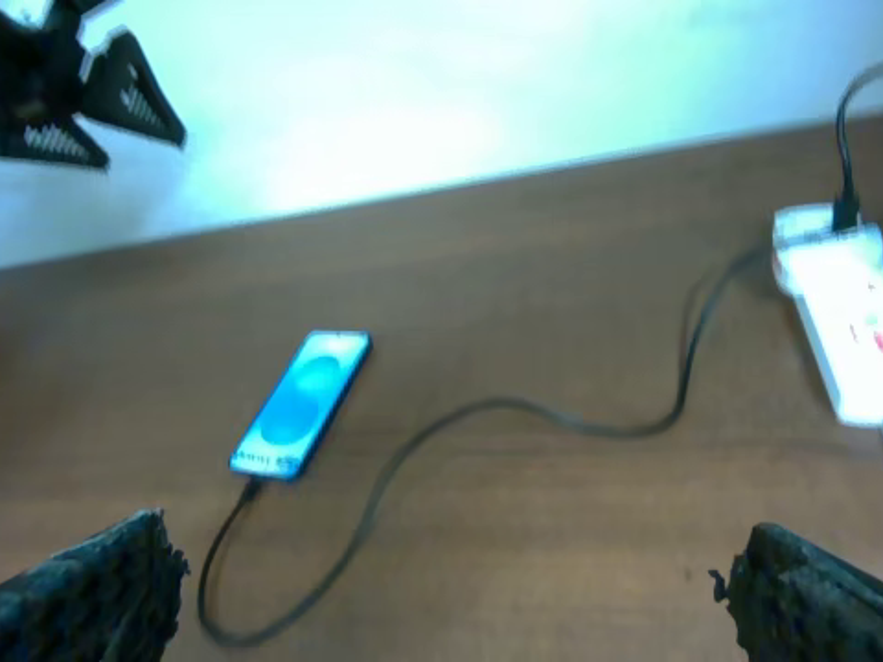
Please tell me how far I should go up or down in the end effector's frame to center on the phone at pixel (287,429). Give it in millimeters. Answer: Down 218 mm.
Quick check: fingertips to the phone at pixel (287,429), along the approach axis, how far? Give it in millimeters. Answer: 356 mm.
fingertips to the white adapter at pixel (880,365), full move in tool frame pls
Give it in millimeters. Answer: Right 271 mm, down 109 mm and forward 270 mm.
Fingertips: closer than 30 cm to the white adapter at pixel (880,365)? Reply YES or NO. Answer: NO.
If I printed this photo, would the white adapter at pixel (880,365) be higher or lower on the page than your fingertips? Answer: Higher.
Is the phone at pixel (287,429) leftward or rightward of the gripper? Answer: Left.
